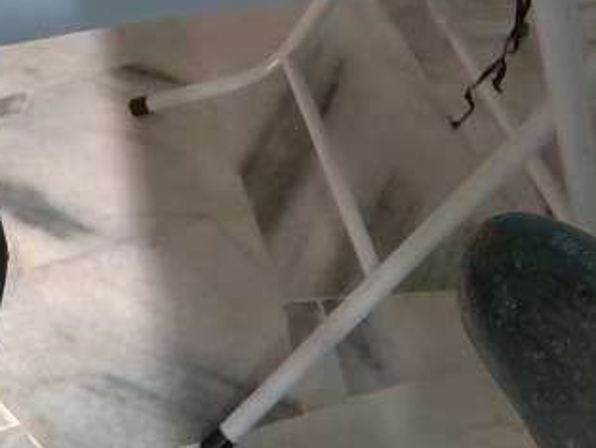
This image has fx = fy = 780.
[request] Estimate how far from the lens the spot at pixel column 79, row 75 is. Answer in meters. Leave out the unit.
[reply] 1.03
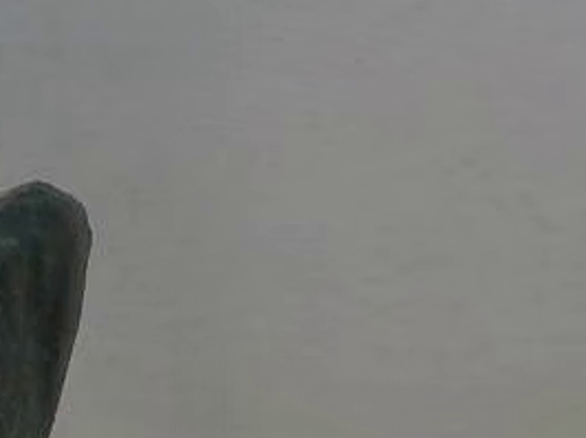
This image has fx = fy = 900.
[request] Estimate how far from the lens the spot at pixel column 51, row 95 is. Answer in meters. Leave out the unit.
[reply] 0.52
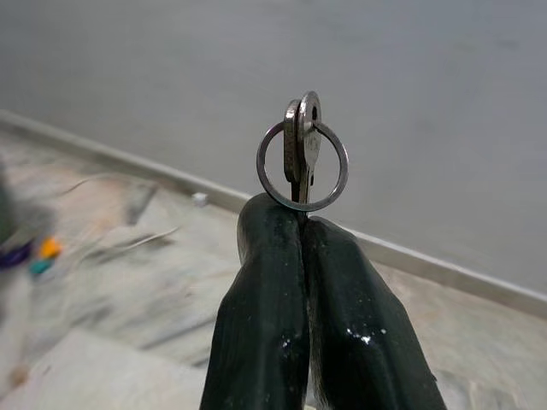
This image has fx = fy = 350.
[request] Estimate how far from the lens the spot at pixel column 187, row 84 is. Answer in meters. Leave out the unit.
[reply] 0.86
